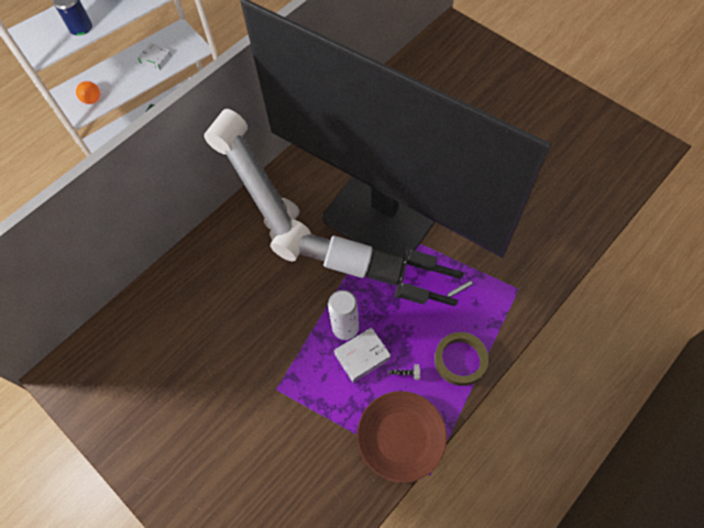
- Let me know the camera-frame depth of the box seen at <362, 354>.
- 46.5 inches
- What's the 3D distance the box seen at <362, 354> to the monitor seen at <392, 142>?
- 16.1 inches
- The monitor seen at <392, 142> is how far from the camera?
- 42.7 inches
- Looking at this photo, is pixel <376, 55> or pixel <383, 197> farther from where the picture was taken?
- Pixel <376, 55>
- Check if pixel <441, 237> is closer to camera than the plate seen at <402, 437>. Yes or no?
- No
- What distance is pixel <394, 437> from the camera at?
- 44.6 inches
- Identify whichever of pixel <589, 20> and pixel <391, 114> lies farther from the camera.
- Pixel <589, 20>
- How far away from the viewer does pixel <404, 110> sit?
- 39.0 inches
